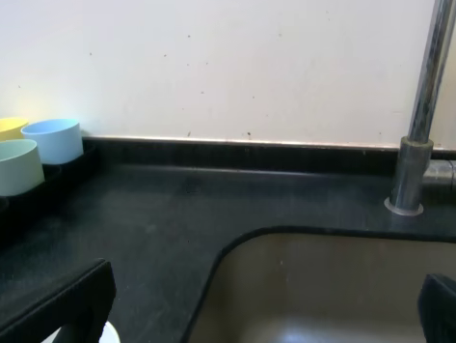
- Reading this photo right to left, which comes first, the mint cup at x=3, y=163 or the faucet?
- The faucet
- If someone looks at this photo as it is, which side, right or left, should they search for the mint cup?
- Left
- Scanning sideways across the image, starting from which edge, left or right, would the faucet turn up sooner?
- Right
